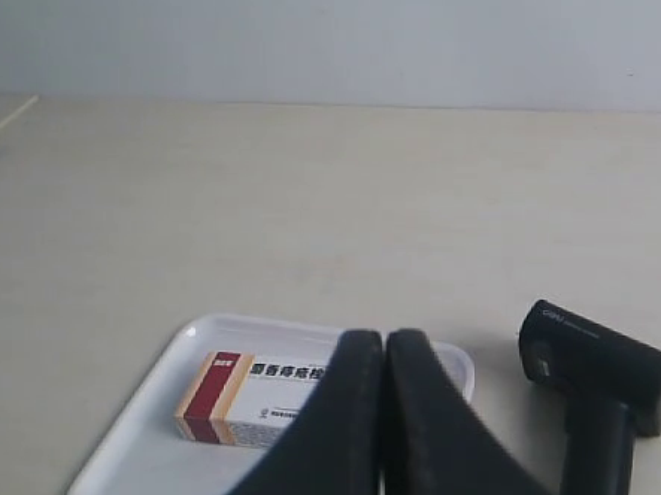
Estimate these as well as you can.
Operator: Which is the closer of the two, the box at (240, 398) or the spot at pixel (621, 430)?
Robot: The spot at pixel (621, 430).
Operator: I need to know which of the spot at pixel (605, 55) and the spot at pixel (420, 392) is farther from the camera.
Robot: The spot at pixel (605, 55).
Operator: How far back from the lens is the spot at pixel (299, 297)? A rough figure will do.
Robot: Approximately 26 in.
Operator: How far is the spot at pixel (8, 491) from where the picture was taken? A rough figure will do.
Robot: Approximately 23 in.
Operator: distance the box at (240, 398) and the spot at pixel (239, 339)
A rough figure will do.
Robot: Approximately 4 in.
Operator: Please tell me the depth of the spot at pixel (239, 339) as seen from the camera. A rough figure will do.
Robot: Approximately 25 in.
